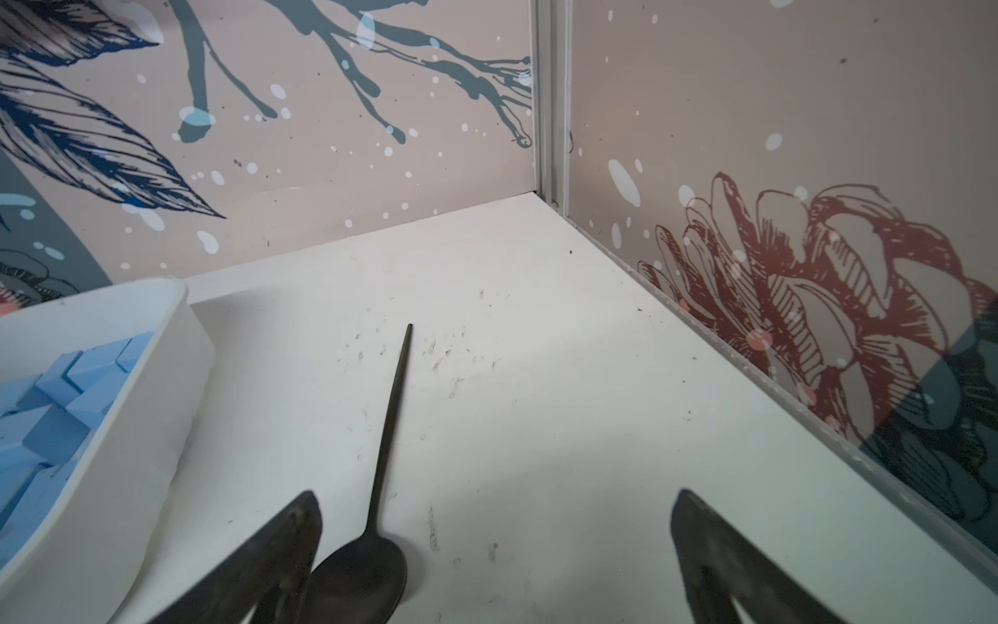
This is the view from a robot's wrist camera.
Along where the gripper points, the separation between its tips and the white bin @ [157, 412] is 0.10 meters.
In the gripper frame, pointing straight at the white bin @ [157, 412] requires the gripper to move down.
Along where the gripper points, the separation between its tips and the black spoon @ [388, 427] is 0.11 meters.
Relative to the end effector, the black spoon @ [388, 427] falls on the left.
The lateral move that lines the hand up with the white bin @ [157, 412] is 0.20 meters left.
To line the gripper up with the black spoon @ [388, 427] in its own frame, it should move 0.07 meters left and 0.08 meters down.
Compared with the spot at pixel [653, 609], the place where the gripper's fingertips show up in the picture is higher.
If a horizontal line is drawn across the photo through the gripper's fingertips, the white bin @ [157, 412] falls above it.
